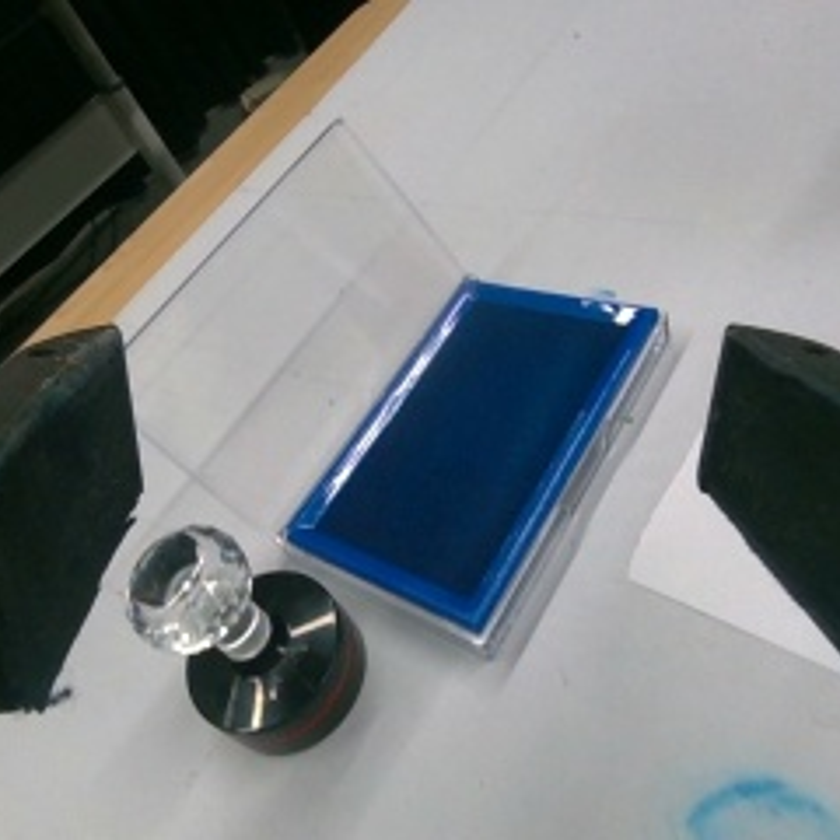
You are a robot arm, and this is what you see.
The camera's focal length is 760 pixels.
gripper opening for the faceted crystal knob at pixel (194,610) (mm) = 31
the faceted crystal knob at pixel (194,610) distance from the round blue imprint at pixel (761,806) (mm) = 146
